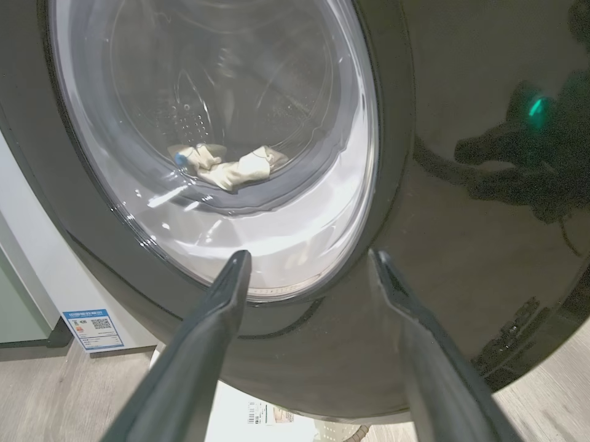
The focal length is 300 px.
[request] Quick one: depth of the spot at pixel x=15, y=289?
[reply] 457 mm.
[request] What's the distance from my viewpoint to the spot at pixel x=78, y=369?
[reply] 589 mm.
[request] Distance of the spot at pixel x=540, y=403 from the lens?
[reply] 540 mm.
